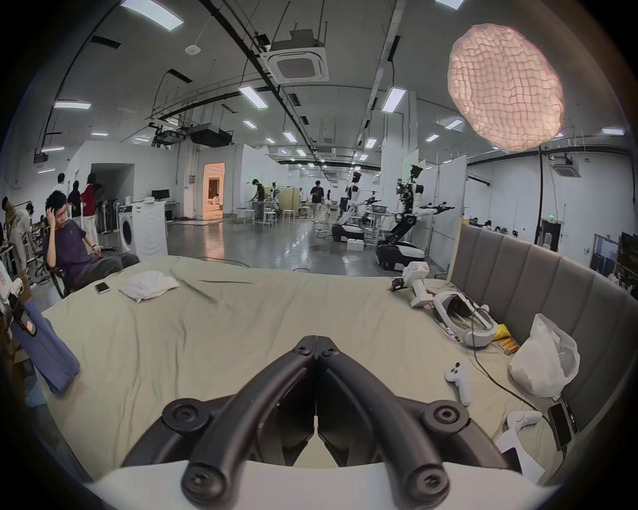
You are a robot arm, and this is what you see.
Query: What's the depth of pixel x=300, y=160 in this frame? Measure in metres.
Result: ~6.683m
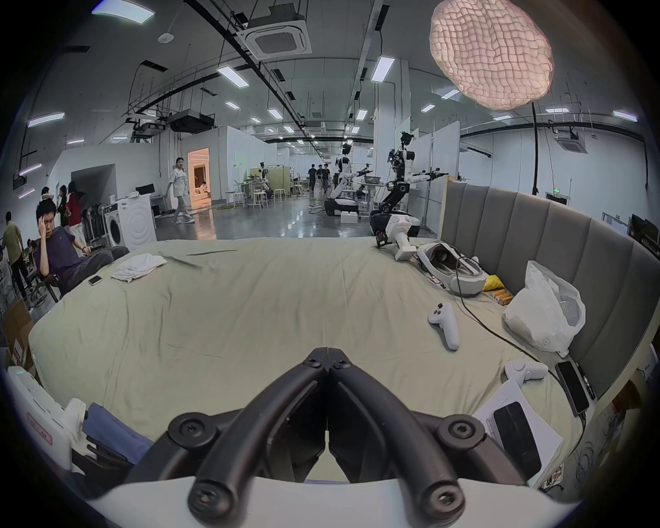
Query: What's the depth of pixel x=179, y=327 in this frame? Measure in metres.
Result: ~0.357m
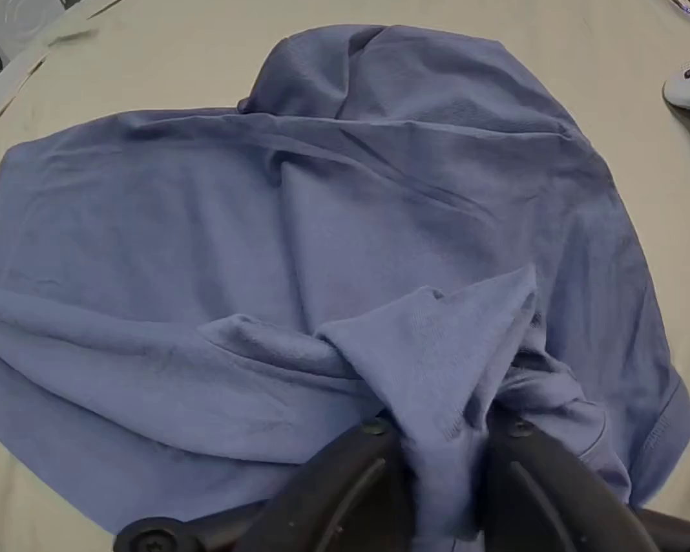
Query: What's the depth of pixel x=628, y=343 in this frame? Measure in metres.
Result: ~0.122m
